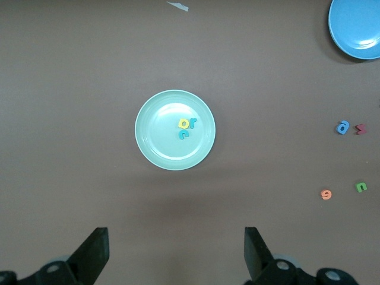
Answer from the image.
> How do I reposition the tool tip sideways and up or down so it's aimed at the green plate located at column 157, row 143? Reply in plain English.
It needs 0.08 m left and 0.03 m up.
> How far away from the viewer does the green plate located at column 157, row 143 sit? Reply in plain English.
Estimated at 0.59 m.
